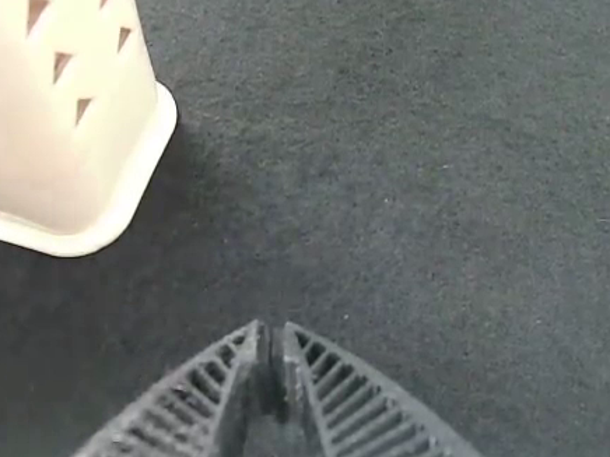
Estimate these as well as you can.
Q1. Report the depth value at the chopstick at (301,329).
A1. I don't see any chopstick in this image.

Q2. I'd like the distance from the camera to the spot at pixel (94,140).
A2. 16.9 cm

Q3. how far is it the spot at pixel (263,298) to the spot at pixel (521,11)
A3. 14.4 cm

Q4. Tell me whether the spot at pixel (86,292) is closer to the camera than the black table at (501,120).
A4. Yes

